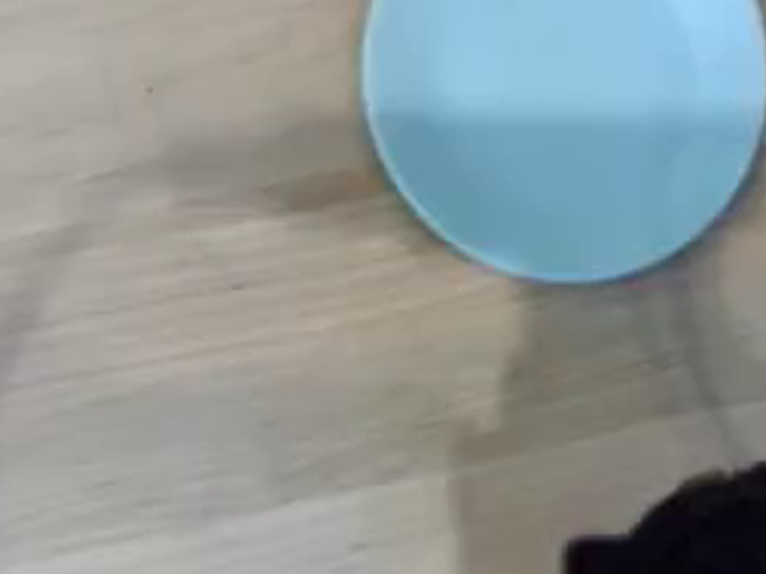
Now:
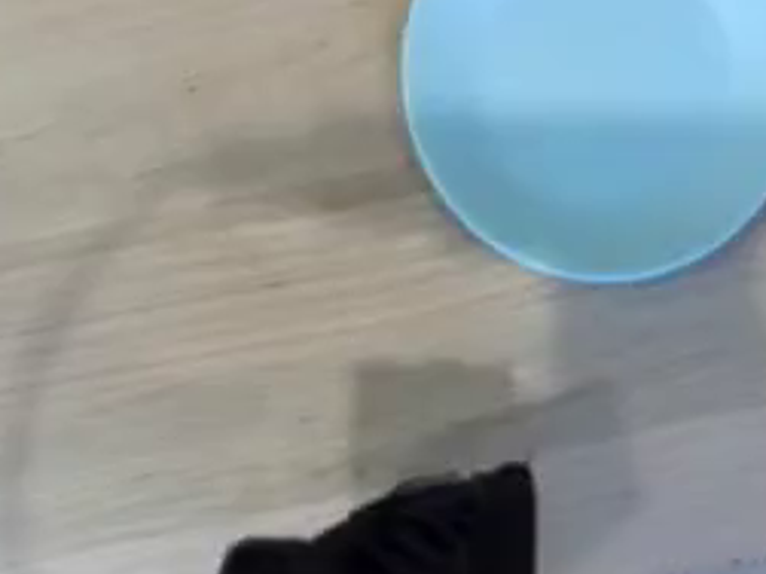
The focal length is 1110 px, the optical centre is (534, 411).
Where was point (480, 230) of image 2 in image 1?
[445, 231]
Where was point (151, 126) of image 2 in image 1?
[109, 128]
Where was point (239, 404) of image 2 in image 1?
[202, 408]
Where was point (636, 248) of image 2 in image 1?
[601, 249]
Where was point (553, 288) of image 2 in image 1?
[519, 289]
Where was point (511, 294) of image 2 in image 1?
[476, 295]
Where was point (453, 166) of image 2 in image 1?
[416, 167]
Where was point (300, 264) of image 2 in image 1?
[263, 266]
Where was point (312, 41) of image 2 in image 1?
[273, 41]
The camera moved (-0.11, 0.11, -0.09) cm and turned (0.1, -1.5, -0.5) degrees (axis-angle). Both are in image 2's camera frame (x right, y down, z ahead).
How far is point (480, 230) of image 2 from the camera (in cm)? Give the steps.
Match in image 1: (445, 231)
Lens distortion: small
Corrected for the turn = (445, 231) rotated by (-0.1, 1.5, 0.5) degrees = (476, 233)
Disparity in x = 476 - 480 = -4 px, too small to triangulate
Estimated depth ≈ 31.6 cm
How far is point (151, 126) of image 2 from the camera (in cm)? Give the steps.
Match in image 1: (109, 128)
Lens distortion: small
Corrected for the turn = (109, 128) rotated by (-0.1, 1.5, 0.5) degrees = (145, 129)
Disparity in x = 145 - 151 = -6 px, too small to triangulate
Estimated depth ≈ 31.5 cm
